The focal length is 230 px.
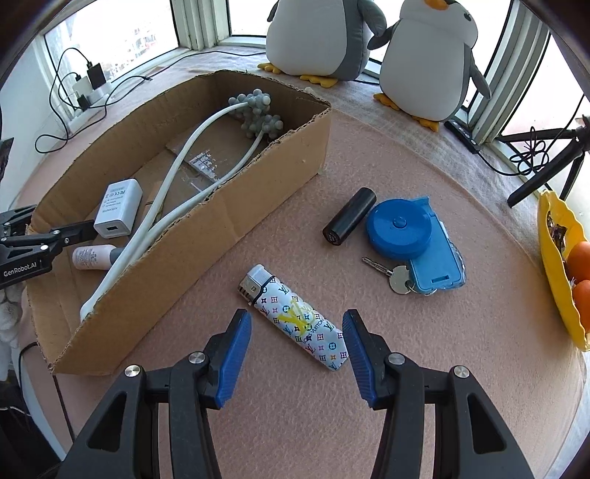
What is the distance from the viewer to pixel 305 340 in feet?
0.419

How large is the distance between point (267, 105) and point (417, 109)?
21.5cm

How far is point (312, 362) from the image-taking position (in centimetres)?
13.1

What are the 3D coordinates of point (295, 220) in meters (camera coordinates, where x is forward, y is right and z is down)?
(0.171, -0.001, -0.027)

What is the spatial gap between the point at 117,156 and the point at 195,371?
22.5cm

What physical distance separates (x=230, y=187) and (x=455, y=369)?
128 millimetres

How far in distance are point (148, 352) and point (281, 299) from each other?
0.346 feet

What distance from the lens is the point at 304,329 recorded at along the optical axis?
13.0 cm

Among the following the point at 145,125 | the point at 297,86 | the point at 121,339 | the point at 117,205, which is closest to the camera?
the point at 121,339

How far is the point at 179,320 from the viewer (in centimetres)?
13.8

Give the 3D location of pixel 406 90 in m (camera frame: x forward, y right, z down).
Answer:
(0.217, 0.146, -0.221)

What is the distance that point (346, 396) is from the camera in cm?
12.2

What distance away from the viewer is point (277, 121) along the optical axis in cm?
17.1

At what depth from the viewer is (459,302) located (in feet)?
0.482

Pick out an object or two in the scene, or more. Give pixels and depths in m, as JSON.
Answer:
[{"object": "lighter", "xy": [295, 317], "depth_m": 0.132}]

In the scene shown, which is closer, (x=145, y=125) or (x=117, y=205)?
(x=117, y=205)

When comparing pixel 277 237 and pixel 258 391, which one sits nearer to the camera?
pixel 258 391

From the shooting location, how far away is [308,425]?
0.374 feet
